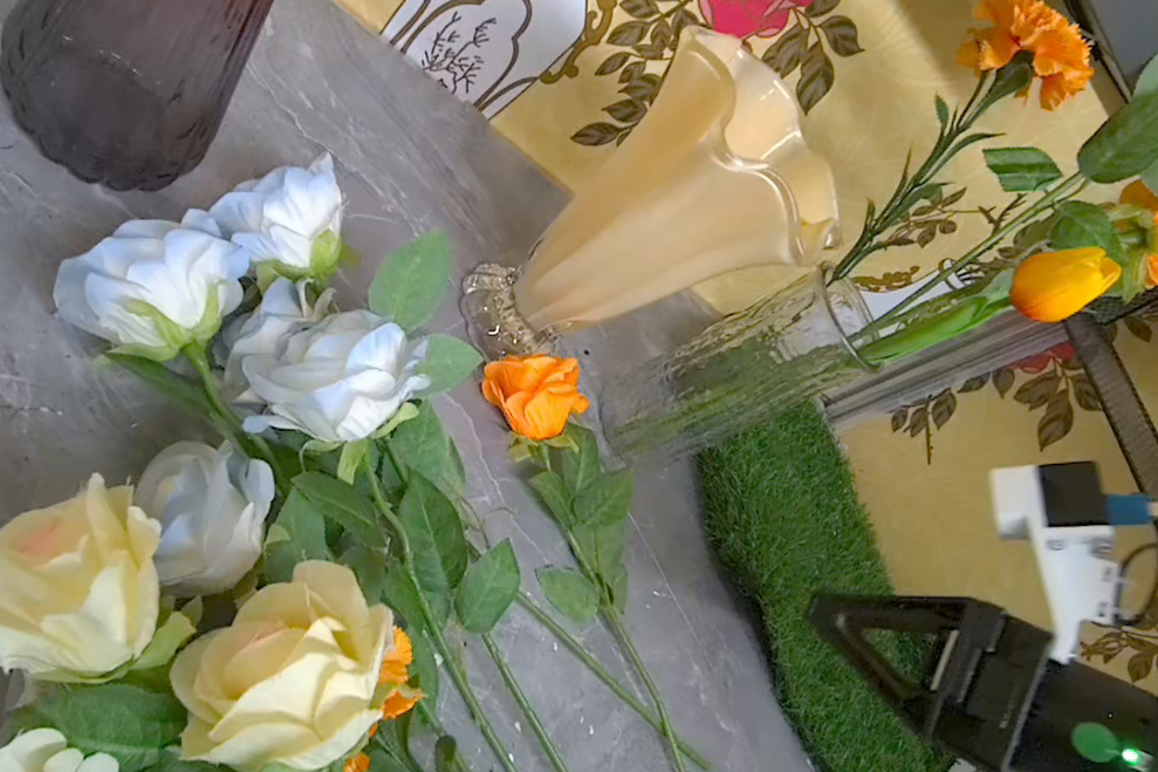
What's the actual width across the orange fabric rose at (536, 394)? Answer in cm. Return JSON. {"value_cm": 5.9}
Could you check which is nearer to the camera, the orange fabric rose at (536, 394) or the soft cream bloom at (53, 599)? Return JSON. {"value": "soft cream bloom"}
